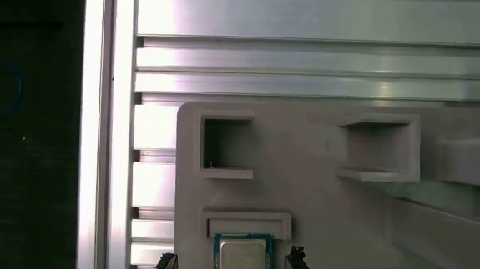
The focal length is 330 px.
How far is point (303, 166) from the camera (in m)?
0.223
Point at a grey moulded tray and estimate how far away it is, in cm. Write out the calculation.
Position in the image: (382, 140)
Edges: (346, 147), (419, 147)
Span in pixels = 419 - 346 = 73 px
Real span: about 4.6 cm
Depth = focal length * real span / span in pixels = 330 * 4.6 / 73 = 20.8 cm
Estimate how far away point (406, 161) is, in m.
0.187
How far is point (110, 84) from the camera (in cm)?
23.6
